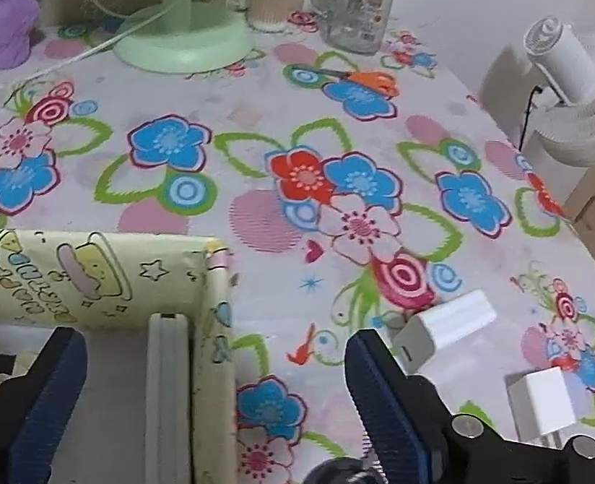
<question>farther from camera: the spot at pixel column 71, row 245 or the floral tablecloth seen at column 219, row 175?</question>
<answer>floral tablecloth seen at column 219, row 175</answer>
<question>Quick one: depth of the spot at pixel column 377, row 176, in meters?</question>
<answer>0.397</answer>
<question>How far back from the white remote seen at column 168, row 435 is the spot at pixel column 536, row 358 along the optical axis, in meters?</question>
<answer>0.121</answer>
<question>Estimate depth: the cotton swab tub seen at column 271, row 1. I need it in meters.</question>
<answer>0.517</answer>
<question>Tell me the distance between the camera and the yellow cartoon-print box seen at column 216, row 300. I need it in meters.</question>
<answer>0.182</answer>
<question>What's the as-the-crow-flies distance from the yellow cartoon-print box seen at column 216, row 300 to the white fan seen at column 580, row 88, in meters?</question>
<answer>0.789</answer>
<question>Seen from the camera, which is farther off, the spot at pixel column 335, row 287 or the white fan seen at column 580, row 88?</question>
<answer>white fan seen at column 580, row 88</answer>
